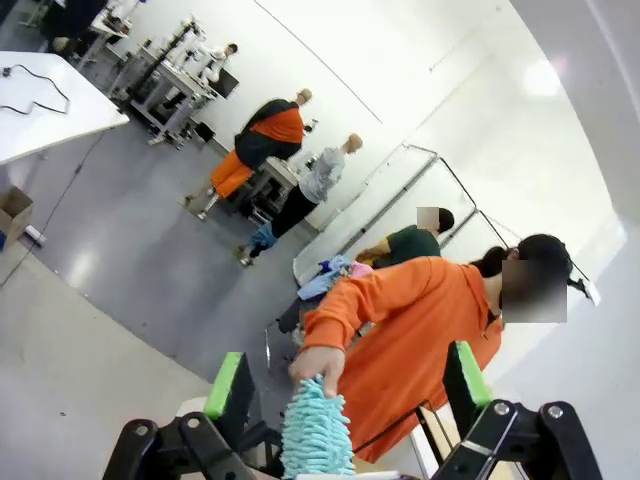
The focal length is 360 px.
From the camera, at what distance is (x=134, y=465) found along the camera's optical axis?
0.074m

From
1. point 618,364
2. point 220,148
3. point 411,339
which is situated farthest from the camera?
point 220,148

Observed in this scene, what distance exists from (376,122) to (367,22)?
65.20 inches

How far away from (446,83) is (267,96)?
2934 millimetres

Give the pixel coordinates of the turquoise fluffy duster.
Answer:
[315,434]

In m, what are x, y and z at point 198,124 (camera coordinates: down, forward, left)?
(-1.967, 5.450, 1.977)

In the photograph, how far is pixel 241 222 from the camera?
432.9 cm

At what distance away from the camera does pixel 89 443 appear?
3.516ft

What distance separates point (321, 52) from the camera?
5086mm

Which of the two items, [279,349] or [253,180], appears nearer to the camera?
[279,349]

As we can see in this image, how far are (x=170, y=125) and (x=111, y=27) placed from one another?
1.597 meters

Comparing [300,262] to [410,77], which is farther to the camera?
[410,77]

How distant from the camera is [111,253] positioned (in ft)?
6.851

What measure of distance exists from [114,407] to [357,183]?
17.394 feet

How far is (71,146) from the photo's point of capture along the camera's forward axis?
8.091 ft

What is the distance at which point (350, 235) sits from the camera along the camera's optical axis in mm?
3957

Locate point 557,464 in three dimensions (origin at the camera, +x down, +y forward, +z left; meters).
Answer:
(0.057, 0.067, -0.061)

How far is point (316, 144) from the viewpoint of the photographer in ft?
18.755
